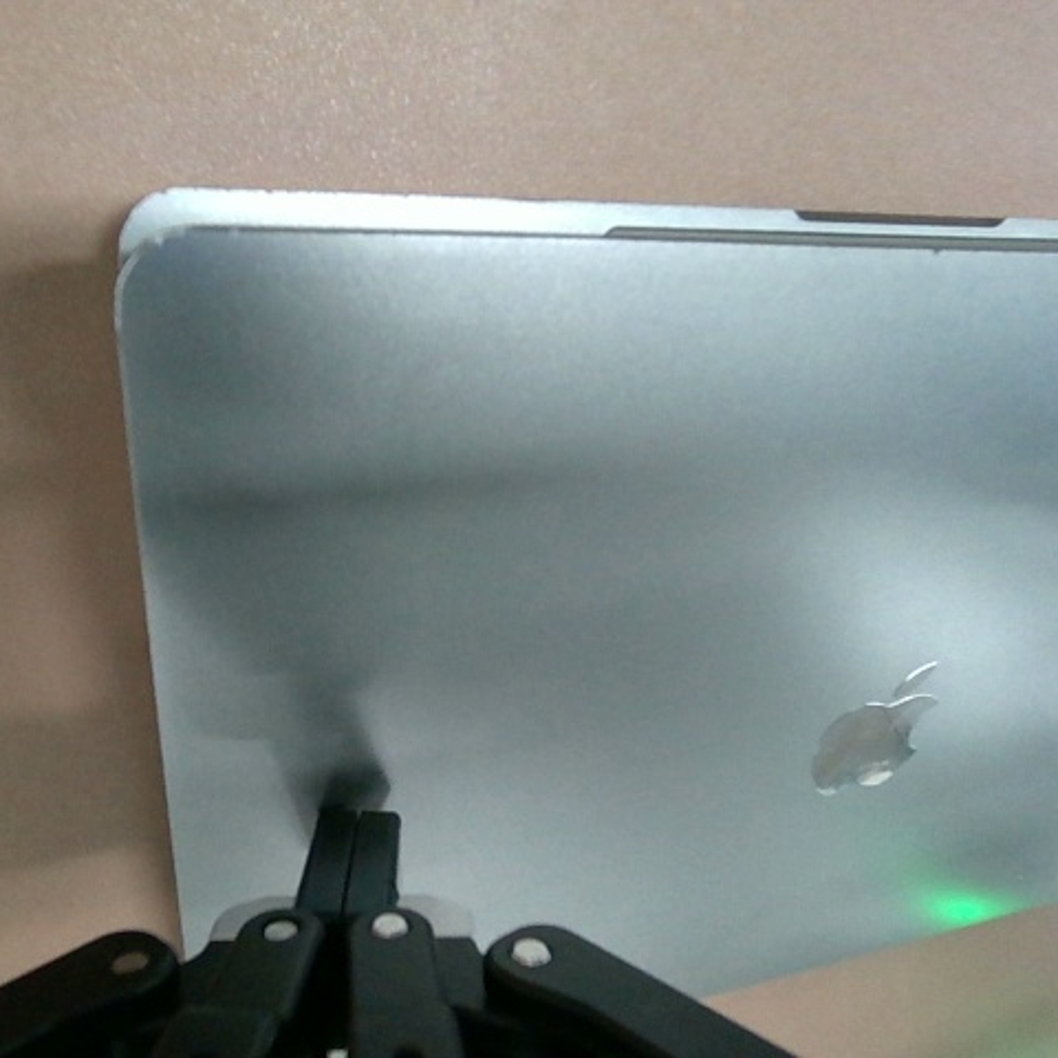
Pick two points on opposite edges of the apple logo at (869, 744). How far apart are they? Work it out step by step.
Real span ≈ 3.9 cm
Opposite edges: (813, 779), (935, 704)
Span in the image = √((935 - 813)² + (779 - 704)²) = 143 px
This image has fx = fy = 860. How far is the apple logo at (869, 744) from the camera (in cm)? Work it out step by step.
Distance from the camera = focal length · real span / span in the image = 860 · 3.9 / 143 = 23.5 cm
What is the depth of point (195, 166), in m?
0.139
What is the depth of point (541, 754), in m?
0.192
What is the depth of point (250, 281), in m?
0.138
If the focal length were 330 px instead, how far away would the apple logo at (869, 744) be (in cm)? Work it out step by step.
Distance from the camera = focal length · real span / span in the image = 330 · 3.9 / 143 = 9.0 cm
